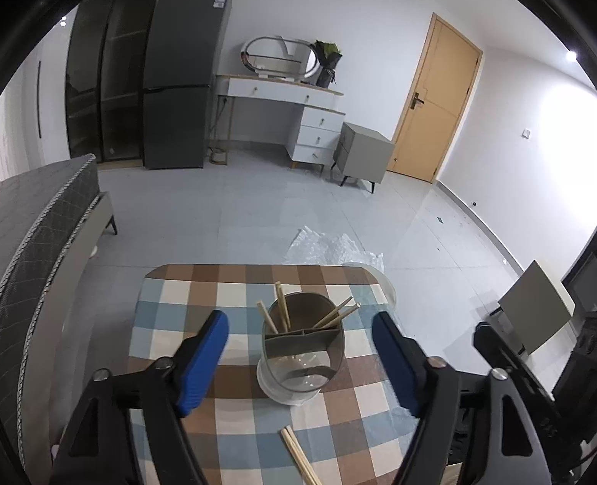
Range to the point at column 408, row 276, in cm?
About 121.7 cm
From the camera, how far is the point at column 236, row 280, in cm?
About 51.9 cm
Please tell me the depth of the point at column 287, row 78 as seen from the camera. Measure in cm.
About 169.2 cm
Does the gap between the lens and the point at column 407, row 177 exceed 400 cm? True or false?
False
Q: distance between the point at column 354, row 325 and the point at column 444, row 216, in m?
About 2.125 m
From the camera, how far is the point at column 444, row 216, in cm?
About 206.4 cm
